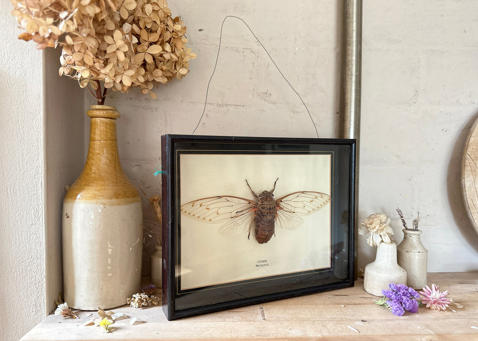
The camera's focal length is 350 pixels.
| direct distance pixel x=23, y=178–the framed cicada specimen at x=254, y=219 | 26.6 centimeters |
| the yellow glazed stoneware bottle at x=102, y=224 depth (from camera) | 38.7 centimeters |
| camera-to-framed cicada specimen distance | 42.7 centimeters |
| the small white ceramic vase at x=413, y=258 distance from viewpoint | 46.7 centimeters |
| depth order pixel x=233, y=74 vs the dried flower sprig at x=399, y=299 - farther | pixel x=233, y=74 |
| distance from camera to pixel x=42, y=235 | 38.4 centimeters |
